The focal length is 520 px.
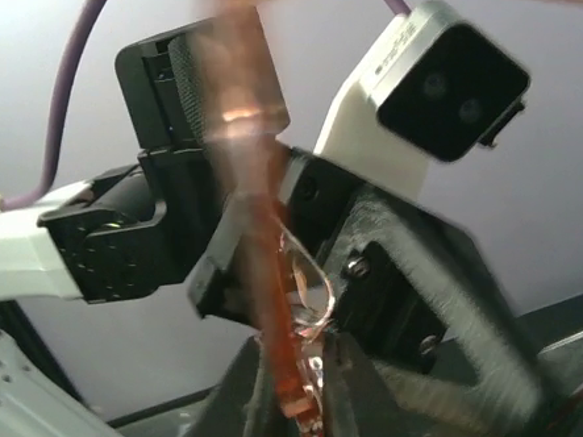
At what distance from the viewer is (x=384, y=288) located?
6.43 inches

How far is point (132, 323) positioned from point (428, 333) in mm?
645

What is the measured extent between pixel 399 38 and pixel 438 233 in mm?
65

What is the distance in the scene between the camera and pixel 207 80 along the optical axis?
0.731ft

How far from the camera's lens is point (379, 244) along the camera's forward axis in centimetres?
15.7

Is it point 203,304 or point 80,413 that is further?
point 80,413

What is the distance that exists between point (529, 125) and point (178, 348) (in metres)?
0.57

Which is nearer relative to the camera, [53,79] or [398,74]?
[398,74]

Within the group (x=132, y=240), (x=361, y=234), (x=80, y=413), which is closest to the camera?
(x=361, y=234)

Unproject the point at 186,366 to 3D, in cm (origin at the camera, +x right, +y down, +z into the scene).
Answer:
(-15.7, 22.0, 78.3)

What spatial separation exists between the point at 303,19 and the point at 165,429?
0.59 meters

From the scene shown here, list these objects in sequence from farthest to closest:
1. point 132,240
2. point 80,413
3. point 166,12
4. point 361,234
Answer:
point 166,12 → point 80,413 → point 132,240 → point 361,234

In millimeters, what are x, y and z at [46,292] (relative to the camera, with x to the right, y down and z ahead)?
(-144, 44, 303)

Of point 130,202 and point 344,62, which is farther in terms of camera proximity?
point 344,62

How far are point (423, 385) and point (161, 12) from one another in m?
0.55

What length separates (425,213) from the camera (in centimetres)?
16.9

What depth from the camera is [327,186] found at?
0.532ft

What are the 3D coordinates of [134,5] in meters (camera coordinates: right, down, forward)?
(-0.178, -0.242, 0.567)

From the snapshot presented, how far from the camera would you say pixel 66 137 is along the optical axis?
632 millimetres

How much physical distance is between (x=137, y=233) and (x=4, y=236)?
3.85 inches

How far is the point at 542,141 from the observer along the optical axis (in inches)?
25.68

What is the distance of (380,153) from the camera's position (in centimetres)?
18.6

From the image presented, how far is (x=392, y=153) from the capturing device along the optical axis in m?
0.19
